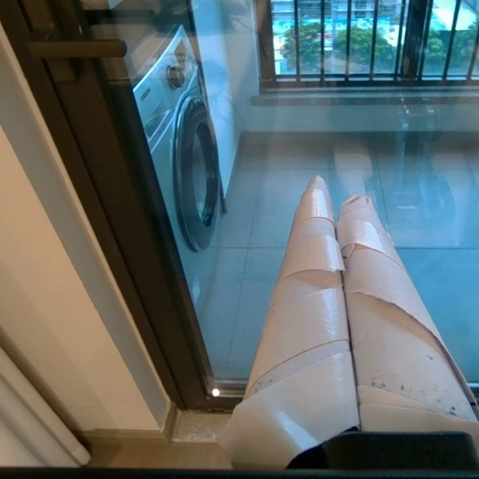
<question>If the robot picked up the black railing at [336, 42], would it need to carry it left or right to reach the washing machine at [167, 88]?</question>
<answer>Left.</answer>
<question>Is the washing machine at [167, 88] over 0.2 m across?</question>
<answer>Nope.</answer>
